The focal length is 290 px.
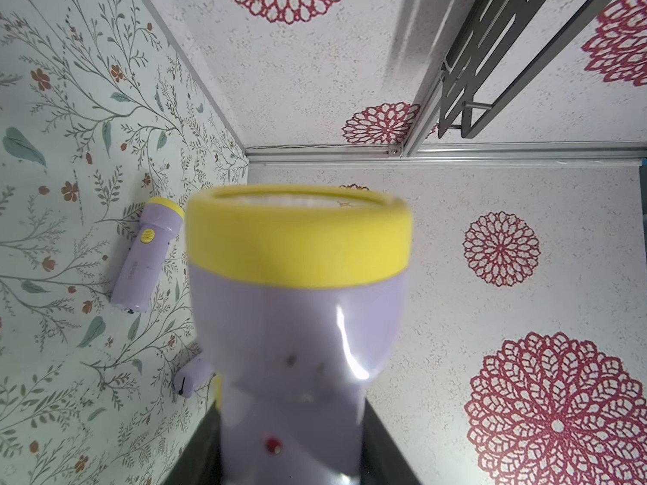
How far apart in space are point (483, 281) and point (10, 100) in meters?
0.825

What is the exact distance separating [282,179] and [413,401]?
1.997 ft

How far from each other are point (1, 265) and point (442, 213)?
774 millimetres

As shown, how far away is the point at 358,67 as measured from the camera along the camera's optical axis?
1.584 ft

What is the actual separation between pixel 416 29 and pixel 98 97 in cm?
39.9

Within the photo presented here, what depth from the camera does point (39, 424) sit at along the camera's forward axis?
7.92 inches

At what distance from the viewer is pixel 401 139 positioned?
2.358 ft

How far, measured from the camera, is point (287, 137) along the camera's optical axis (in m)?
0.696

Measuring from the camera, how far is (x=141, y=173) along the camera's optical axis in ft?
1.012

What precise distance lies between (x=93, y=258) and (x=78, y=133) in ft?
0.339

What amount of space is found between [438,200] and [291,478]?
30.15 inches

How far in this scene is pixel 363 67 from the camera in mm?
483

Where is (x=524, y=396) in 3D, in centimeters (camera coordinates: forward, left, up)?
(69.3, -44.3, -32.2)

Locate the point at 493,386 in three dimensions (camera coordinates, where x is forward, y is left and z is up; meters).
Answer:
(0.700, -0.381, -0.308)

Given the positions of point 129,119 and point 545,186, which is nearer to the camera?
point 129,119

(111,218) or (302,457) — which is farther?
(111,218)

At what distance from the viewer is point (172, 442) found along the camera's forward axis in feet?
1.296

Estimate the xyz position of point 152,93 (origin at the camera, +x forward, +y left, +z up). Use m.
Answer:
(0.322, 0.202, 0.163)

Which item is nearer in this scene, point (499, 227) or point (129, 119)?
point (129, 119)

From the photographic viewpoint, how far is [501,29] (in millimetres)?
296

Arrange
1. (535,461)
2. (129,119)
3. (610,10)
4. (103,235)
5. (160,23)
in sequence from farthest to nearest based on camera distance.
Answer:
(535,461) → (610,10) → (160,23) → (129,119) → (103,235)

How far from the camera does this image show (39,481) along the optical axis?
0.664 feet

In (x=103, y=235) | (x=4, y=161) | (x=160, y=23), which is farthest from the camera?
(x=160, y=23)
